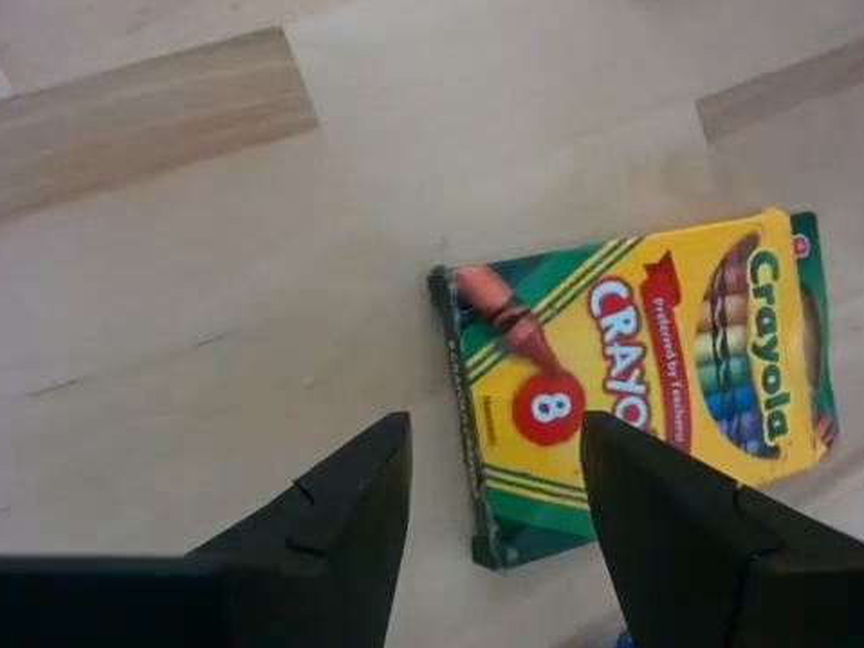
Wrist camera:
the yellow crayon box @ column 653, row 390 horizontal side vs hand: right
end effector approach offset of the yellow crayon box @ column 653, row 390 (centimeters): 3
